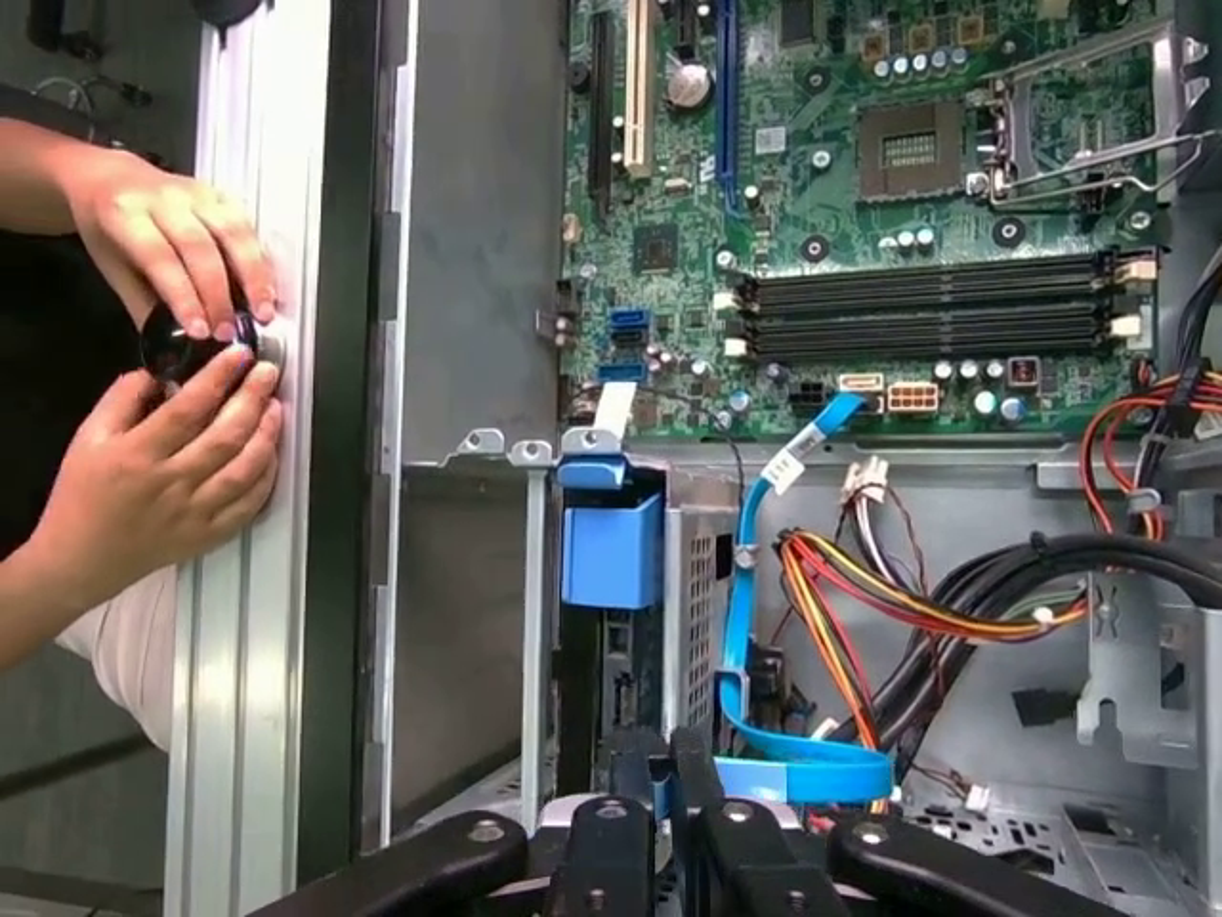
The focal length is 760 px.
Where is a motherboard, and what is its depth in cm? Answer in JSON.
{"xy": [892, 201], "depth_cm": 31.3}
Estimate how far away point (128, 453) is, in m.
0.411
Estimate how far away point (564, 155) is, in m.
0.374
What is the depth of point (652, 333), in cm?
34.8
